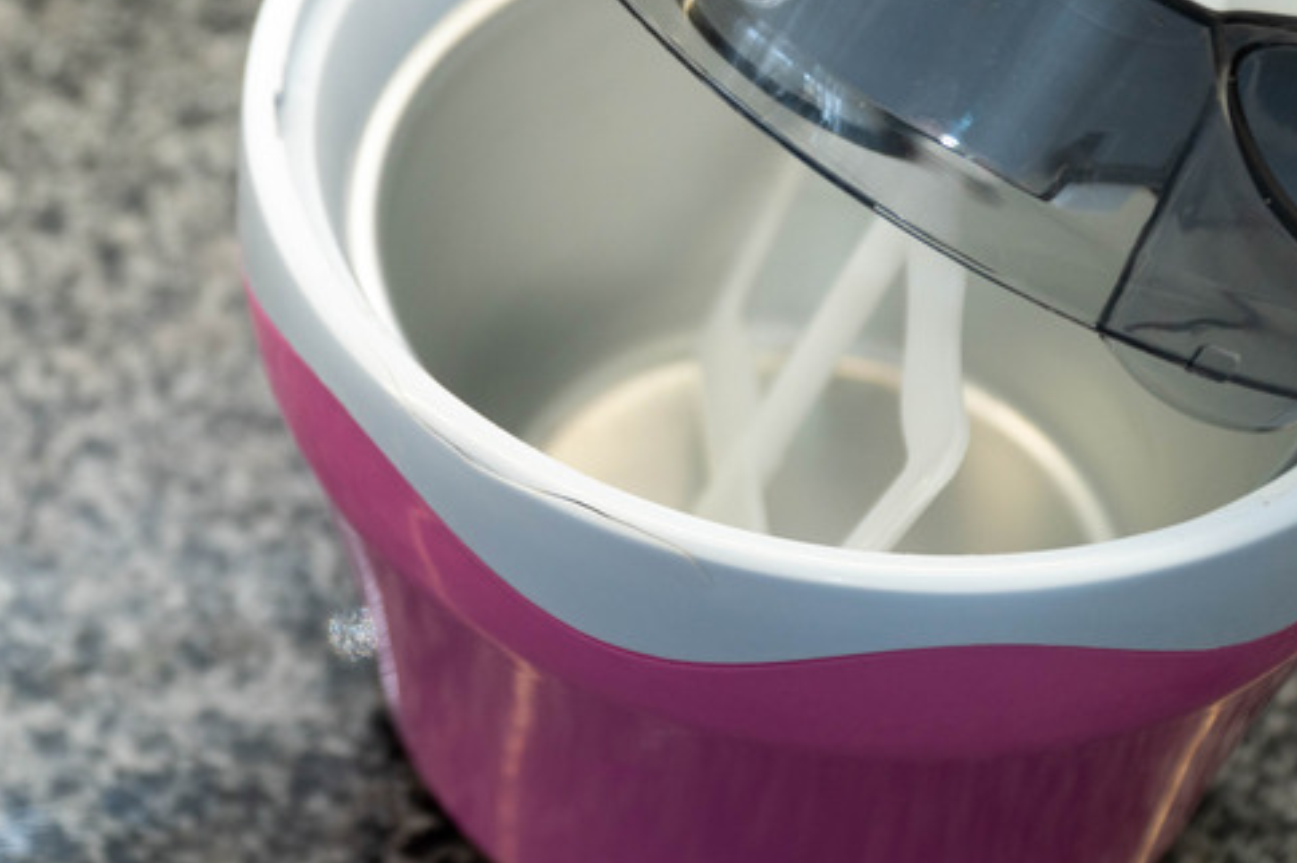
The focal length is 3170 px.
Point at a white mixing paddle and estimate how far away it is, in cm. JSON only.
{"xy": [799, 379], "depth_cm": 53.9}
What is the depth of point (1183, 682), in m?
0.44
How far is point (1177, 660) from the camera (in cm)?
44.0
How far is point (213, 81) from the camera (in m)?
0.68
